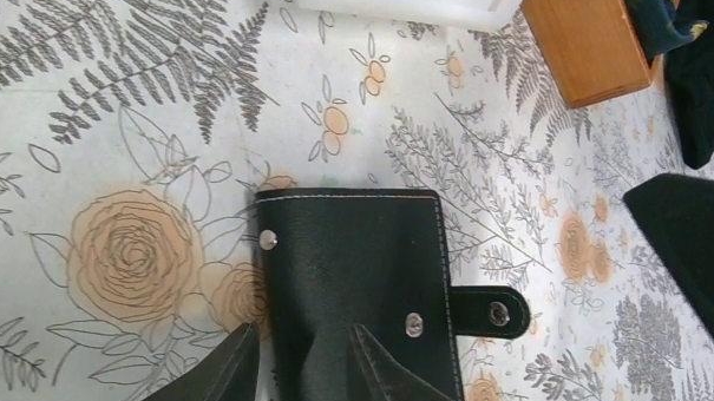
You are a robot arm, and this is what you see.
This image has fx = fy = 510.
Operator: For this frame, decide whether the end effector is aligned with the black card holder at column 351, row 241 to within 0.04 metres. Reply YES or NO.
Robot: YES
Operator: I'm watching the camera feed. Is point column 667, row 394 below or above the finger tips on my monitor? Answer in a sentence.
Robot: In the photo, point column 667, row 394 is below the finger tips.
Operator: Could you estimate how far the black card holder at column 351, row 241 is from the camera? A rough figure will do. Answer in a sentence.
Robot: From where the picture was taken, the black card holder at column 351, row 241 is about 0.18 metres away.
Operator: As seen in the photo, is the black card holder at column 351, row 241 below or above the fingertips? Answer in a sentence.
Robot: In the photo, the black card holder at column 351, row 241 is above the fingertips.
